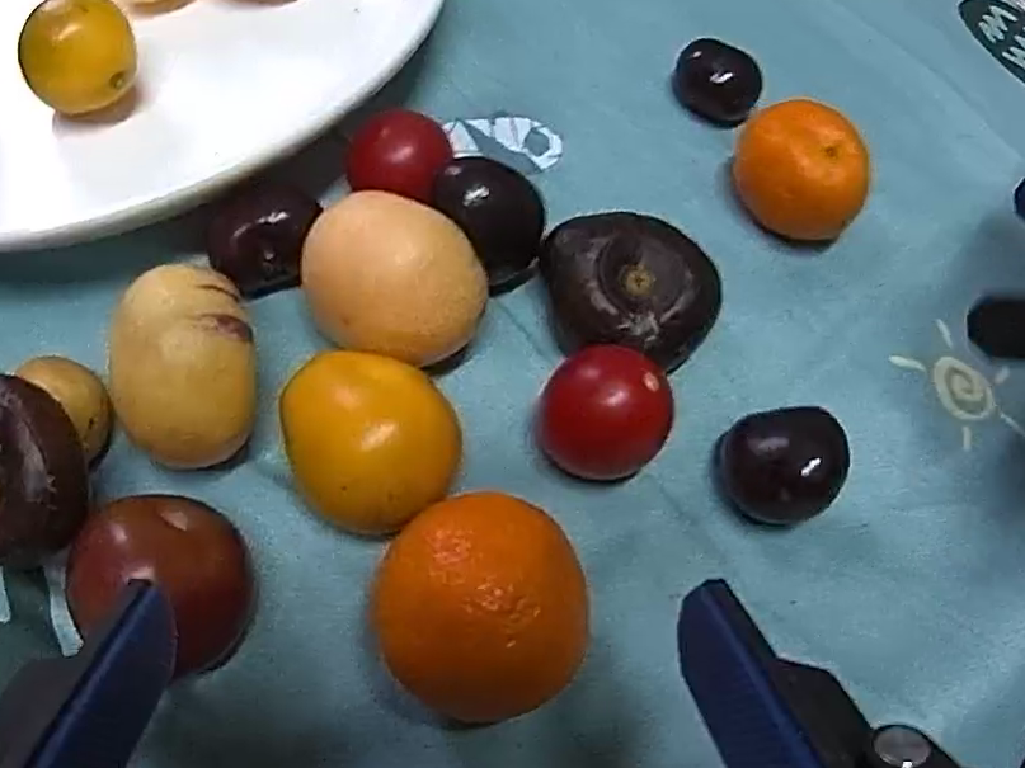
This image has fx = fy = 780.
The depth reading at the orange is 136 millimeters.
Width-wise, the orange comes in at 43 millimeters.
